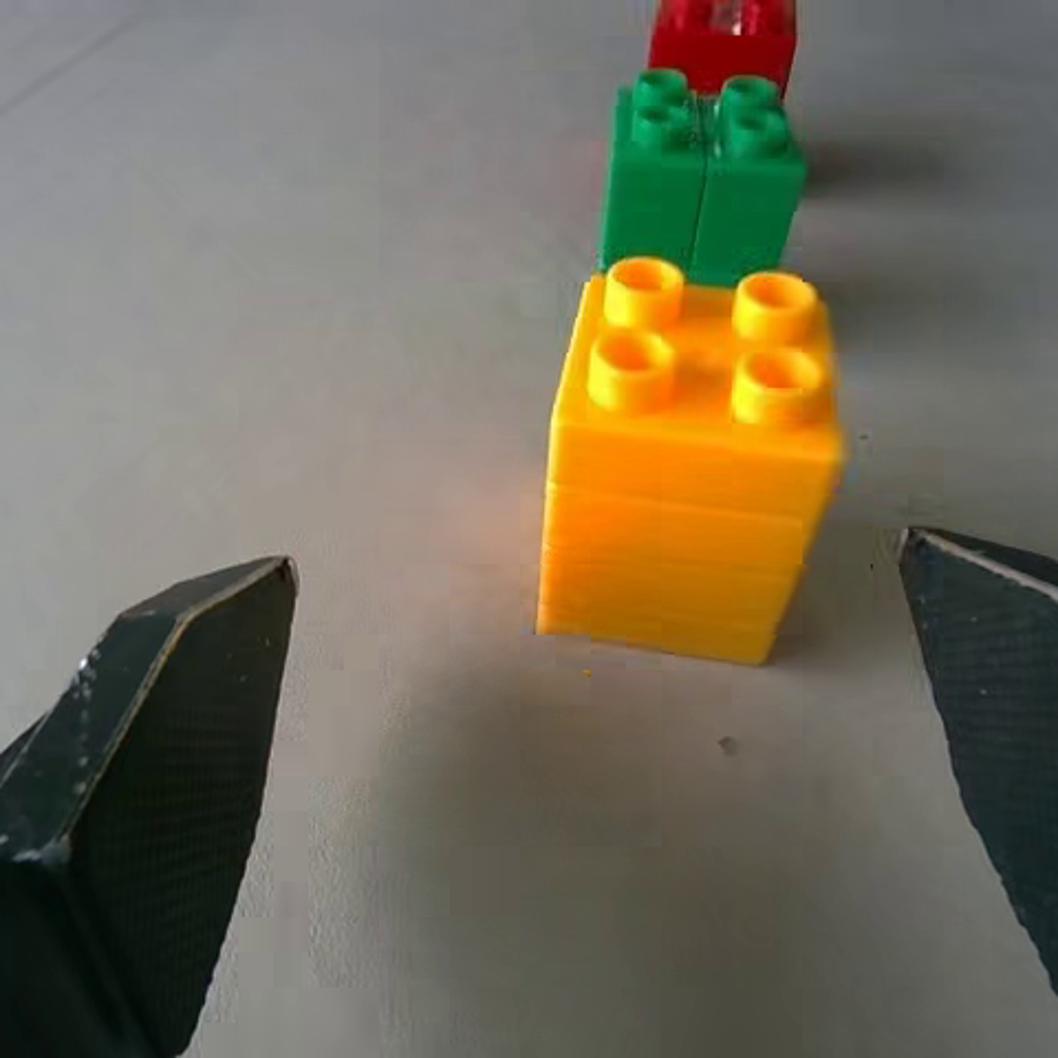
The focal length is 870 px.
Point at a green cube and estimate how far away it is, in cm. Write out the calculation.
Location: (660, 153)
Edges: (611, 166), (705, 176)
Span in the image = √((705 - 611)² + (176 - 166)²) = 95 px
Real span ≈ 1.6 cm
Depth = focal length · real span / span in the image = 870 · 1.6 / 95 = 14.7 cm
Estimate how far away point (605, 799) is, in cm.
10.4
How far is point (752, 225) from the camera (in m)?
0.154
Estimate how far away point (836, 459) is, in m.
0.093
